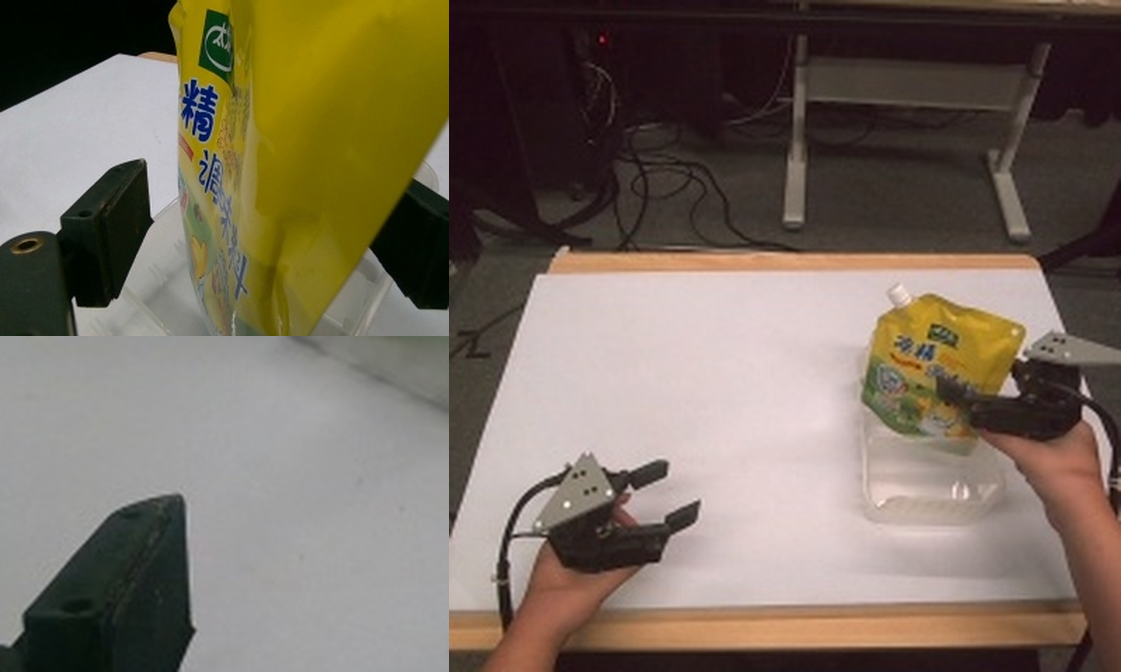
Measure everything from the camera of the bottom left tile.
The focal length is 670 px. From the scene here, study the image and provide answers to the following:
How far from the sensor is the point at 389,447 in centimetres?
29.1

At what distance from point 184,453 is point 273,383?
7.6cm

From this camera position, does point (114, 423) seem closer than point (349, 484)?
No

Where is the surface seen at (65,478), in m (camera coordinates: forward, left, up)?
(0.267, 0.060, 0.010)

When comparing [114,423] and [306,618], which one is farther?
[114,423]

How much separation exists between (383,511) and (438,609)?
5.3 centimetres

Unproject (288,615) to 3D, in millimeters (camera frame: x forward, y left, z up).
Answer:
(213, -21, -36)

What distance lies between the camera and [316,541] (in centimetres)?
24.1

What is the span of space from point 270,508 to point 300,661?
0.240 feet

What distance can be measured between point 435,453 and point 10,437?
182 millimetres

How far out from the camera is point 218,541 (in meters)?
0.240

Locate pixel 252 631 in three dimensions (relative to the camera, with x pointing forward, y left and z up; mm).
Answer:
(208, -9, -40)

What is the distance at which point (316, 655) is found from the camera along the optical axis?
0.200 m

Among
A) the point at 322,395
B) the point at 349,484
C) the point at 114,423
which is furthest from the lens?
the point at 322,395

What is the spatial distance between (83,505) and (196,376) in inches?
4.38

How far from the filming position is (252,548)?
238mm

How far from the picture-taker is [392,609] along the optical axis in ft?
0.706

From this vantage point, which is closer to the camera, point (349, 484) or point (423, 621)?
point (423, 621)

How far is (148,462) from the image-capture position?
0.277 metres

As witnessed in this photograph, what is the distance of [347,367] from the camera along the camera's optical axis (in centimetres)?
35.1

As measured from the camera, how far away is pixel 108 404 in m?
0.313

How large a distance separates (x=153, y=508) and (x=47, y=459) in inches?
7.44

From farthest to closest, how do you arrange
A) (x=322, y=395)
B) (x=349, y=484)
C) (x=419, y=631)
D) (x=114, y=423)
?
(x=322, y=395) → (x=114, y=423) → (x=349, y=484) → (x=419, y=631)
